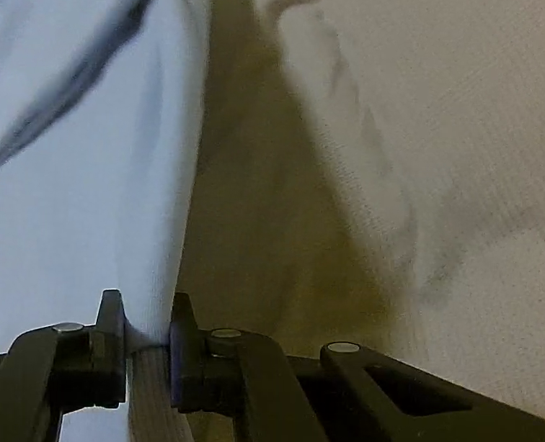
Question: Point (231, 86) or point (371, 235): which one is nearer the camera? Reply in plain English.
Answer: That's point (371, 235).

